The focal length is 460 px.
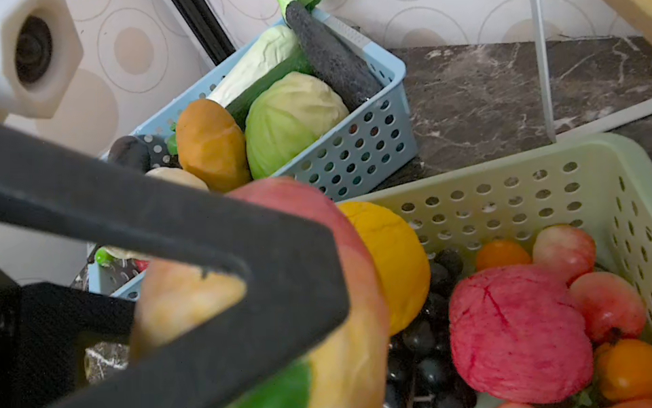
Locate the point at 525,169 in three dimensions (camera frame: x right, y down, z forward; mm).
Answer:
(109, -18, 261)

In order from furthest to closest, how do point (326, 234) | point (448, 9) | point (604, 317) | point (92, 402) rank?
1. point (448, 9)
2. point (604, 317)
3. point (326, 234)
4. point (92, 402)

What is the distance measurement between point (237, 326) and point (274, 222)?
1.6 cm

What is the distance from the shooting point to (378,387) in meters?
0.08

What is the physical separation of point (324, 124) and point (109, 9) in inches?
15.64

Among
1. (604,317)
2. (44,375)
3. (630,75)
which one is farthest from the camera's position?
(630,75)

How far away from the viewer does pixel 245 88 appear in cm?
44.8

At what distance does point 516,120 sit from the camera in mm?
384

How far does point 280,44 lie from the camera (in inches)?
17.60

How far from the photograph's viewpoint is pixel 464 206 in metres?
0.28

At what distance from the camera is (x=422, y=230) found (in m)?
0.30

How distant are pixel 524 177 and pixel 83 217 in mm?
249

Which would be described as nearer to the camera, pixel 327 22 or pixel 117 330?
pixel 117 330

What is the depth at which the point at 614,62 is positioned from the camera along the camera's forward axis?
1.242ft

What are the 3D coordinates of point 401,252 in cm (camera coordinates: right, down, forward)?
(3.7, 2.3, 23.9)

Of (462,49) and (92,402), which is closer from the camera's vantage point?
(92,402)

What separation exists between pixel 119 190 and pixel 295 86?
300mm

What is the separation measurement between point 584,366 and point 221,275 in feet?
0.68

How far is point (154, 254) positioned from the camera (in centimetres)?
6.8

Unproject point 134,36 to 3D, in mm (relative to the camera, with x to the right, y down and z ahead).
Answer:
(-263, -214, 594)

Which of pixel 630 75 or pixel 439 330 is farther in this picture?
pixel 630 75

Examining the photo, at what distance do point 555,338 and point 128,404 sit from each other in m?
0.21

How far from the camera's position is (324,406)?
73 mm
